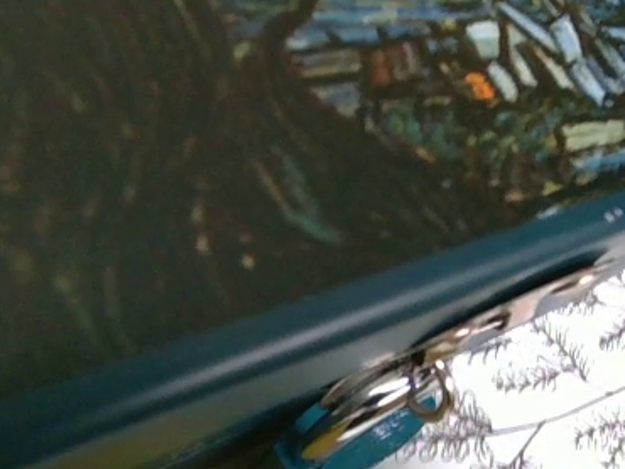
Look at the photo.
Is point [306, 454] set back farther from the camera than point [477, 417]?

No

Is point [448, 427] set back farther from the camera than point [340, 368]?

Yes

Is point [384, 419] set back farther from the camera than point [443, 461]?

No

is point [580, 449] further away than 210 mm from cam

No

I'm wondering how far point [448, 427] is from point [384, 419]. [mm]

40 mm

